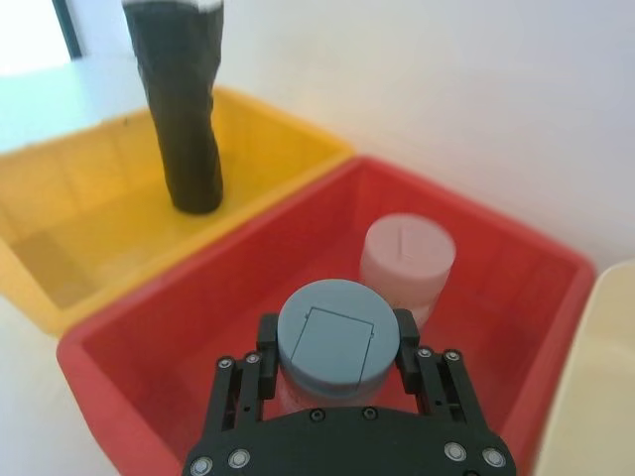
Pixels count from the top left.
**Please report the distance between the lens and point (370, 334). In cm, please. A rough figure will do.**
15 cm

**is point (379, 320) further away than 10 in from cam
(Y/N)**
N

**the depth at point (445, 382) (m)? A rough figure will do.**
0.14 m

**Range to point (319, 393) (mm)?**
145 mm

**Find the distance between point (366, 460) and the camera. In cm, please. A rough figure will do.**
10 cm

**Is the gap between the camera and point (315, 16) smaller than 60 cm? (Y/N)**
Y

